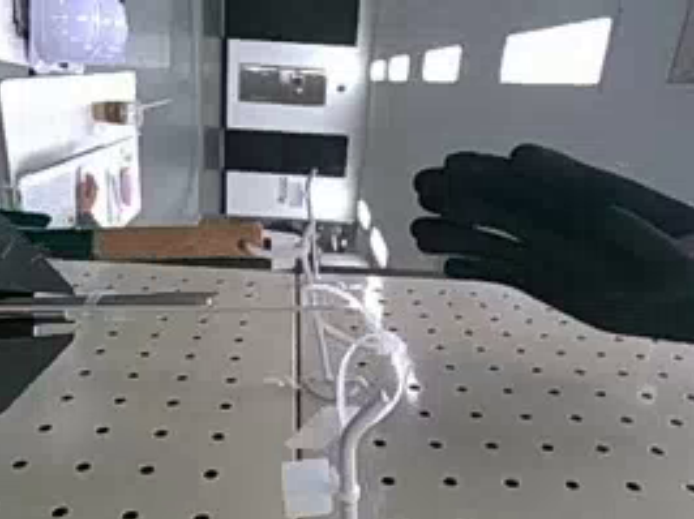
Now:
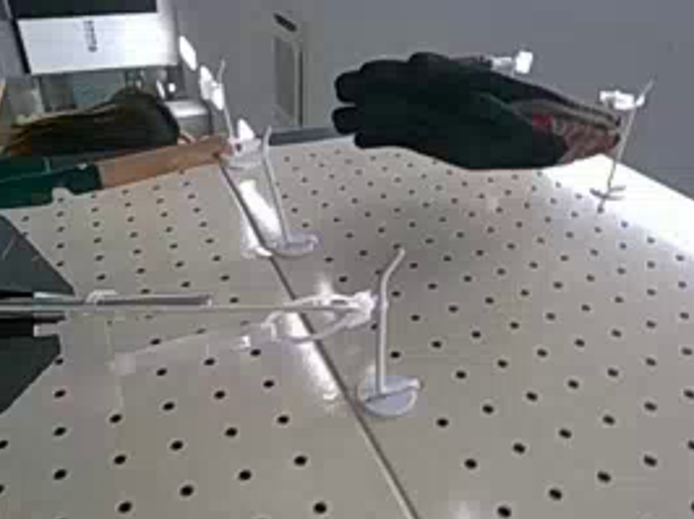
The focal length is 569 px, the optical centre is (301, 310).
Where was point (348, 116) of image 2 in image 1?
[428, 228]
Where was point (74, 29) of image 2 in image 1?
[270, 183]
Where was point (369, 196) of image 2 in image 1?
[460, 347]
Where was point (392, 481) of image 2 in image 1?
out of view
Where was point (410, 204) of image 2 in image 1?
[515, 367]
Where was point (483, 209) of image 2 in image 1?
[621, 392]
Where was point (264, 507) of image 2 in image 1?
out of view
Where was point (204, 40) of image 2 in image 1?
[381, 205]
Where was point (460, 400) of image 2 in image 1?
out of view
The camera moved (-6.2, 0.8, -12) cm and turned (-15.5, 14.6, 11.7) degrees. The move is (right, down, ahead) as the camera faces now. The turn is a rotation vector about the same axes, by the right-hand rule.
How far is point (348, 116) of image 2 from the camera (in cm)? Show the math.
In image 1: (428, 228)
Lens distortion: small
Corrected for the turn = (428, 228) rotated by (15.5, -14.6, -11.7) degrees = (249, 53)
Shift in x = 249 - 348 = -99 px
Pixels from centre = 249 - 301 = -52 px
Depth = (focal length * move right - pixels from centre * move ahead) / shift = (569 * (-6.2) - (-52) * (-12)) / (-99) = (-3527.8 - 624) / (-99) = -4151.8 / (-99) = 41.9 cm
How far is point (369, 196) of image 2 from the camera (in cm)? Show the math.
In image 1: (460, 347)
Lens distortion: small
Corrected for the turn = (460, 347) rotated by (15.5, -14.6, -11.7) degrees = (302, 175)
Shift in x = 302 - 369 = -67 px
Pixels from centre = 302 - 301 = 1 px
Depth = (focal length * move right - pixels from centre * move ahead) / shift = (569 * (-6.2) - 1 * (-12)) / (-67) = (-3527.8 - (-12)) / (-67) = -3515.8 / (-67) = 52.5 cm
